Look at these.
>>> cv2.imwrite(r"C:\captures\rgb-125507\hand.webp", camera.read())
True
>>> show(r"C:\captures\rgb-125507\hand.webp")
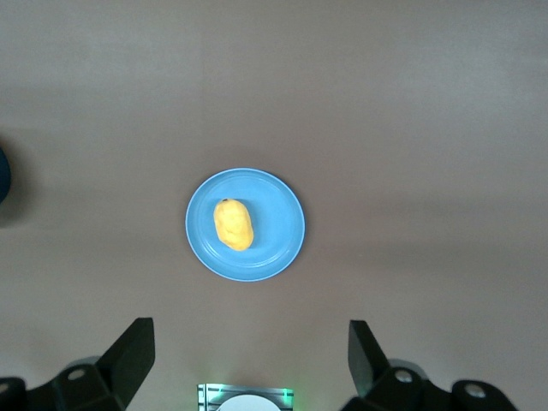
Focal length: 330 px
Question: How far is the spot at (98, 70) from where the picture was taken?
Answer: approximately 514 mm

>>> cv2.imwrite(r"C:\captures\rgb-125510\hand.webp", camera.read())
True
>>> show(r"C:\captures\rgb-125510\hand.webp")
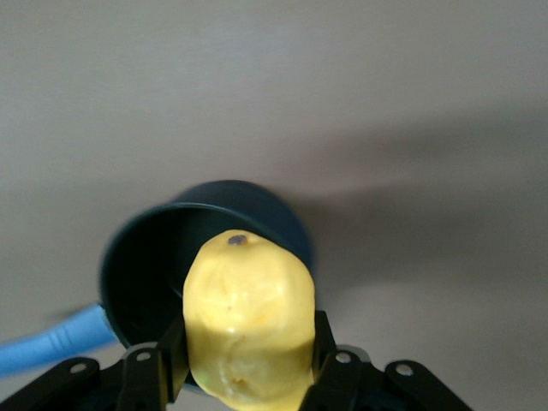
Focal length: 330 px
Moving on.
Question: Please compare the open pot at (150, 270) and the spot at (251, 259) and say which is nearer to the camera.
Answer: the spot at (251, 259)

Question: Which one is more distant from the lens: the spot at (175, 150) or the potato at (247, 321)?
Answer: the spot at (175, 150)

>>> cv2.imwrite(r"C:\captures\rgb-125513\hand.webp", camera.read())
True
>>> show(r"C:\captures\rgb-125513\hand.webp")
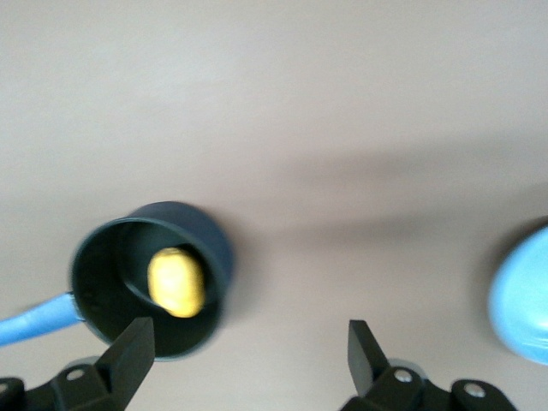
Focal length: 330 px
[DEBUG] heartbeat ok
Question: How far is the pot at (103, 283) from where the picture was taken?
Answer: approximately 395 mm

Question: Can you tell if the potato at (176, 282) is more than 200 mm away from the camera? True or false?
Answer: true

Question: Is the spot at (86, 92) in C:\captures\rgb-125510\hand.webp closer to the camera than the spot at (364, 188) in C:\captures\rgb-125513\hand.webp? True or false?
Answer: true

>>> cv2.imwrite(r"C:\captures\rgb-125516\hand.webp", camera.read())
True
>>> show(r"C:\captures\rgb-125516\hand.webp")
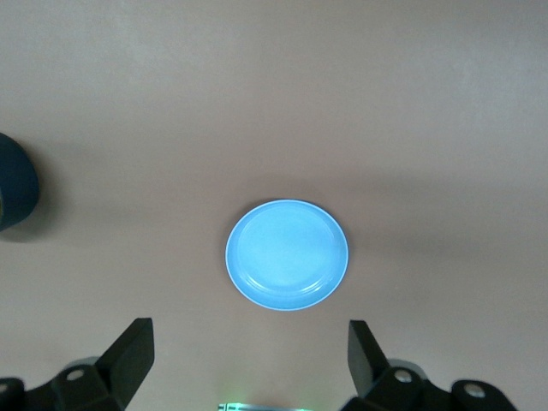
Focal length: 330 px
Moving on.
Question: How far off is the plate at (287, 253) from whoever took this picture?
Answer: approximately 552 mm

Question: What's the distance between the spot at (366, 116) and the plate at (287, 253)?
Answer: approximately 250 mm

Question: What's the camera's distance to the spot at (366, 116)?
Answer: approximately 491 mm

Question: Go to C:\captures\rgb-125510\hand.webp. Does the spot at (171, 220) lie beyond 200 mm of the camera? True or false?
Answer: true

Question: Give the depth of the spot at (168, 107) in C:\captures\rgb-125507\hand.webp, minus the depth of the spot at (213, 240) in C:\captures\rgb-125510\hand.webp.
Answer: 375 mm

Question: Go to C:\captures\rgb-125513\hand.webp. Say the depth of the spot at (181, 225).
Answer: approximately 350 mm

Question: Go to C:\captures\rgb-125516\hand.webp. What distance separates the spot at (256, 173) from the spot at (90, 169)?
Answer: approximately 261 mm

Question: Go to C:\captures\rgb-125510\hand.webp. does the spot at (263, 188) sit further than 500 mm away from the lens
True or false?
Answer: false

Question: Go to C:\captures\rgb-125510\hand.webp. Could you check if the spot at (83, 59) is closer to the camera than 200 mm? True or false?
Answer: false

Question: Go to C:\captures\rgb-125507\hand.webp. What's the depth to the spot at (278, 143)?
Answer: approximately 534 mm

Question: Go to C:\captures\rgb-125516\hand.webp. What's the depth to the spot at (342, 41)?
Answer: approximately 460 mm

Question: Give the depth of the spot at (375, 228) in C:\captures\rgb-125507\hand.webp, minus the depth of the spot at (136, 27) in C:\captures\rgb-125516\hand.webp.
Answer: 110 mm

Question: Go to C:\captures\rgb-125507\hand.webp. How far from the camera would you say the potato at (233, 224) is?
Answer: approximately 512 mm

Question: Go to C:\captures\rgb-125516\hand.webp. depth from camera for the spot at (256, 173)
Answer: approximately 518 mm

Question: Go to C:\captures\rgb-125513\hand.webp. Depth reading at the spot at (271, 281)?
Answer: approximately 429 mm

